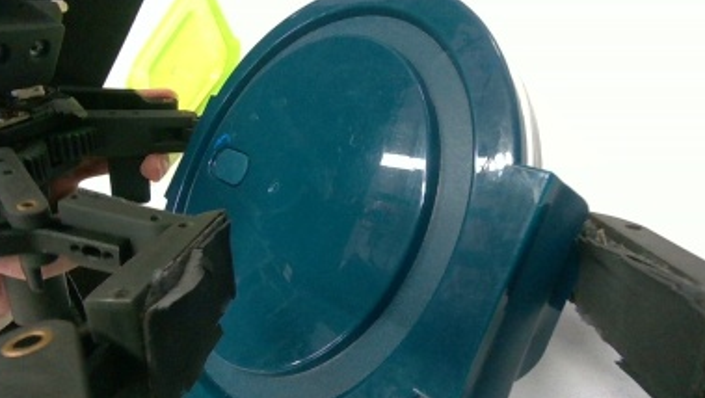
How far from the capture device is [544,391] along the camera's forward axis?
0.406 ft

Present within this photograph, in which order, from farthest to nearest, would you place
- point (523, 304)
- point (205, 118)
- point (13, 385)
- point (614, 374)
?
point (205, 118), point (614, 374), point (523, 304), point (13, 385)

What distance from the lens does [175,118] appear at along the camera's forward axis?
0.629 ft

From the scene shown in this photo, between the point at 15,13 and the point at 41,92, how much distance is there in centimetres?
3.0

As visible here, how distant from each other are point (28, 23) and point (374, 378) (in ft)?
0.590

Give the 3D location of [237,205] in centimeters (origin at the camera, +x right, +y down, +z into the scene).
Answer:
(-3.8, 0.2, 13.6)

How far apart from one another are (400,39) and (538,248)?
0.070 metres

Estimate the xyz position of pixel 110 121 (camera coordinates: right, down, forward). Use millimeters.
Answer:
(-106, -34, 181)

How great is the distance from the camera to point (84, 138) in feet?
0.567

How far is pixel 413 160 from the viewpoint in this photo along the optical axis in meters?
0.093

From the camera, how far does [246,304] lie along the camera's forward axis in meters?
0.115

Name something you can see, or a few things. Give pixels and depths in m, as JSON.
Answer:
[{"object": "container", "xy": [363, 199], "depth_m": 0.101}]

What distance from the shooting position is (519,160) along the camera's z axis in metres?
0.073

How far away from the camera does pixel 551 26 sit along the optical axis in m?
0.162

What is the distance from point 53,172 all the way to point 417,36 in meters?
0.151

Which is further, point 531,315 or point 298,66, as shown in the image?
point 298,66

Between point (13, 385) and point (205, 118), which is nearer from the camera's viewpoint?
point (13, 385)

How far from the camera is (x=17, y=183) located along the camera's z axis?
12.8cm
